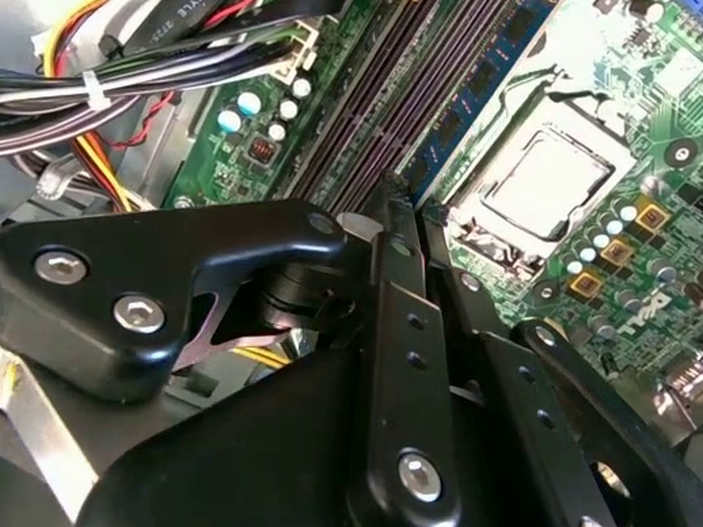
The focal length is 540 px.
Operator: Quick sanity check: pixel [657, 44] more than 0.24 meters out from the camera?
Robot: no
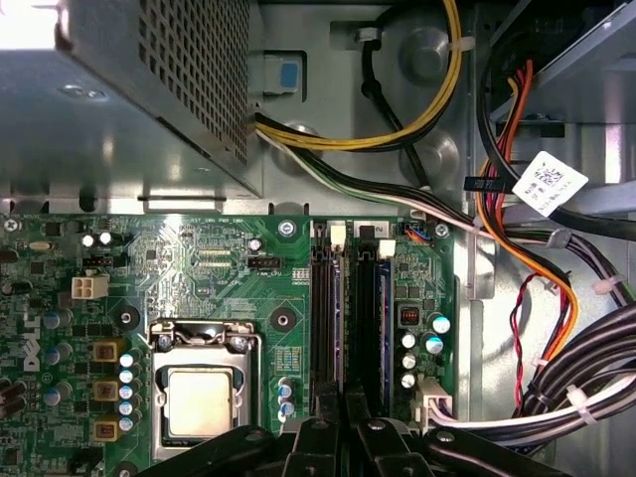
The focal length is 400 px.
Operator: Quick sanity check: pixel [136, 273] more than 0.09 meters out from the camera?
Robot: yes
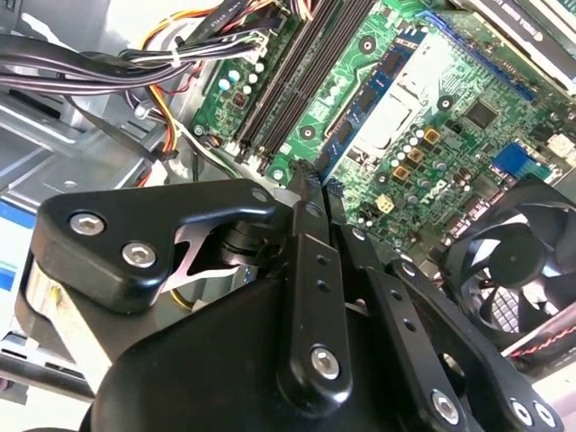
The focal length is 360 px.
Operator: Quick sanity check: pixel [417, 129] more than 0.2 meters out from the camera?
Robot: yes
